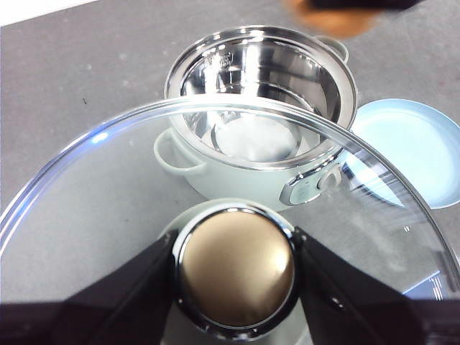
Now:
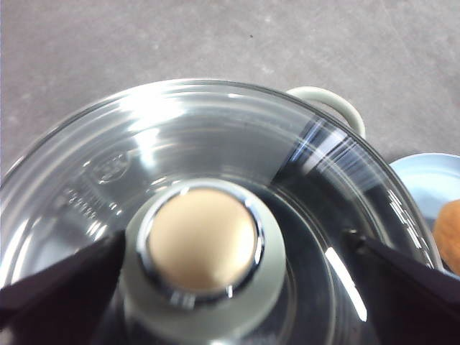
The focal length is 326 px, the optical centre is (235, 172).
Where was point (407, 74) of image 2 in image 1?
[408, 61]
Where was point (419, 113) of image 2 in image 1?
[409, 84]
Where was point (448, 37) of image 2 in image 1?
[446, 43]
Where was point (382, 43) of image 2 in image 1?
[396, 42]
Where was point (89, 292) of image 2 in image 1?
on the gripper
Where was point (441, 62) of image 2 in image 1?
[435, 58]
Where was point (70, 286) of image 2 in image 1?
on the gripper
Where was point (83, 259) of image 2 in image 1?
on the gripper
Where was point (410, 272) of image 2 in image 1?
on the gripper
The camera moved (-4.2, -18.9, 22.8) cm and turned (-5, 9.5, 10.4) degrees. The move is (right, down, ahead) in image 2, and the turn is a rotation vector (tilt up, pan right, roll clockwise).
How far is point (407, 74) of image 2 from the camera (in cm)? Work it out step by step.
Match in image 1: (408, 61)
Lens distortion: small
Corrected for the turn = (408, 61) rotated by (5, -9.5, -10.4) degrees = (325, 13)
Disparity in x = 325 - 407 = -82 px
Pixels from centre = 325 - 235 = 90 px
Depth = (focal length * move right - pixels from centre * move ahead) / disparity = (326 * (-4.2) - 90 * 22.8) / (-82) = (-1369.2 - 2052) / (-82) = -3421.2 / (-82) = 41.7 cm
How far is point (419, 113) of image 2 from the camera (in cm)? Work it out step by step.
Match in image 1: (409, 84)
Lens distortion: small
Corrected for the turn = (409, 84) rotated by (5, -9.5, -10.4) degrees = (329, 35)
Disparity in x = 329 - 419 = -90 px
Pixels from centre = 329 - 235 = 94 px
Depth = (focal length * move right - pixels from centre * move ahead) / disparity = (326 * (-4.2) - 94 * 22.8) / (-90) = (-1369.2 - 2143.2) / (-90) = -3512.4 / (-90) = 39.0 cm
